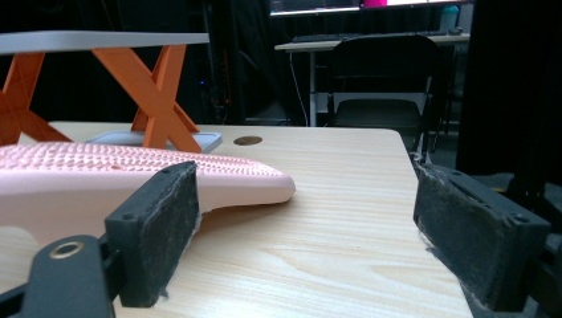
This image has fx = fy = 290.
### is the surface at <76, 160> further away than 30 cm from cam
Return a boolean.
False

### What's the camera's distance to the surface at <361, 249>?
23.1 cm or so.

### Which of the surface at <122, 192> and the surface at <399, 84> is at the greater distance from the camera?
That's the surface at <399, 84>.

